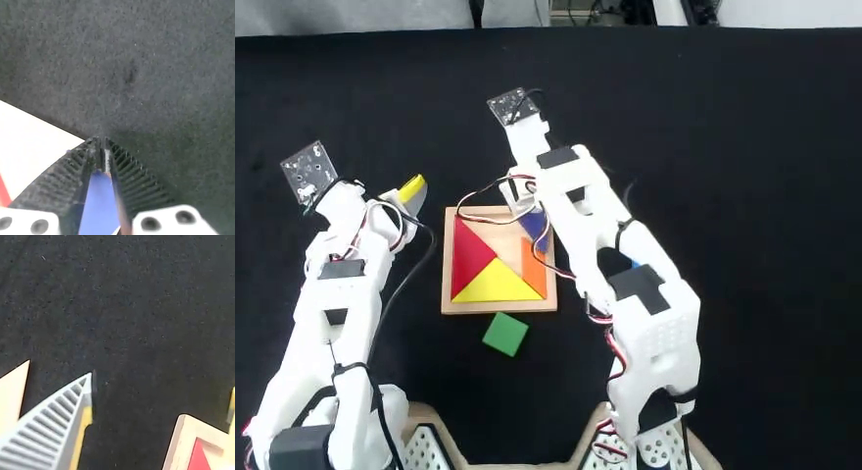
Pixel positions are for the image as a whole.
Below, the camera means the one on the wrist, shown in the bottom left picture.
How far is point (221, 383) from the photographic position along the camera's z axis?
0.681 feet

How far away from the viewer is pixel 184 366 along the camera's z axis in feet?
0.661

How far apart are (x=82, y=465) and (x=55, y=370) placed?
0.052 m

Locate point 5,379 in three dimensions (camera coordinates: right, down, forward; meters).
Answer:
(-0.058, 0.014, 0.161)

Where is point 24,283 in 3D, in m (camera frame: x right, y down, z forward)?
(-0.055, -0.040, 0.180)

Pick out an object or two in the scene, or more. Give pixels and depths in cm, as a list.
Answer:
- pale triangle (5,396): 15.9 cm

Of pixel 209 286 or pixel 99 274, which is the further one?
pixel 209 286

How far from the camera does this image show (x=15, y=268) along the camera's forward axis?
18.0 cm

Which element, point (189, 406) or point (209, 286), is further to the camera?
point (209, 286)

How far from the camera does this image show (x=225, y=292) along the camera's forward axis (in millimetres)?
229

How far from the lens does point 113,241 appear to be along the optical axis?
0.208m

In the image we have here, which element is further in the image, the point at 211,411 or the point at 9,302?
the point at 211,411

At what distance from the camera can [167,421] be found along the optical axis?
18.8 cm

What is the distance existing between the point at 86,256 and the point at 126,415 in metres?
0.103

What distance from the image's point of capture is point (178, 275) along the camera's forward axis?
0.718ft

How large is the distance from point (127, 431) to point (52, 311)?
81mm

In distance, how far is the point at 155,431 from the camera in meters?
0.184

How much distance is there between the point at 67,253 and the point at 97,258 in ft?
0.065
